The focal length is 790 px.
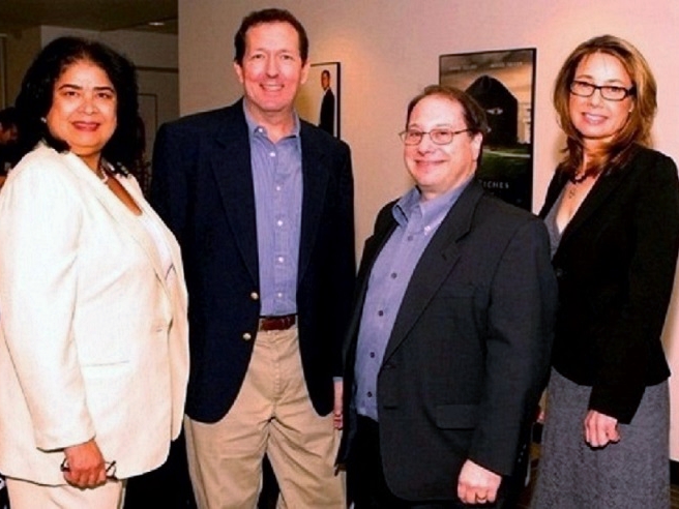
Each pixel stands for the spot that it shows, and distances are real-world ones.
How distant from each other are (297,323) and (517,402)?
789 millimetres

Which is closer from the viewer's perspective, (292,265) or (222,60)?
(292,265)

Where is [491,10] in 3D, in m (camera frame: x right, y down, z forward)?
(0.86, -1.38, 4.46)

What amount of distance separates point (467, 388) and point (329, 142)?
98cm

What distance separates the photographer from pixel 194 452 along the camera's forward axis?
93.2 inches

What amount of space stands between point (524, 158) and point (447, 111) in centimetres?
257

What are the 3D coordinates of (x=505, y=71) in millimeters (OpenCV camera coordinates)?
(926, -1018, 4387)

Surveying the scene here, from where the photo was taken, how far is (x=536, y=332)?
5.82 ft

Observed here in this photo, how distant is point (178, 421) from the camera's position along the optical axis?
6.77ft

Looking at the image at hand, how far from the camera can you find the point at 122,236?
5.99 feet

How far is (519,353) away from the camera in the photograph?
5.75 feet

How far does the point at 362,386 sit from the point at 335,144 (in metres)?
0.84

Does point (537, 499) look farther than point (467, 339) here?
Yes

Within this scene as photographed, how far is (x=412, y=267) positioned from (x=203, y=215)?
0.68m

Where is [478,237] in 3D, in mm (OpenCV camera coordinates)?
(322, -40, 1823)

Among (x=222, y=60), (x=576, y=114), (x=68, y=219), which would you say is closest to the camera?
(x=68, y=219)

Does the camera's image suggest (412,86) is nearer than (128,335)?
No

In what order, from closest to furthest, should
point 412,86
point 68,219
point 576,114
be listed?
point 68,219 → point 576,114 → point 412,86

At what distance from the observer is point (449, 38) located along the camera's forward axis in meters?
4.68

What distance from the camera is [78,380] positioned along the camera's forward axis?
5.71 ft

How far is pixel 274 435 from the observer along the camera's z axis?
2459 mm

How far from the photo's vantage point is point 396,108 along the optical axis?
5090mm

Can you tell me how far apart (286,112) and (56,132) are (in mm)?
697
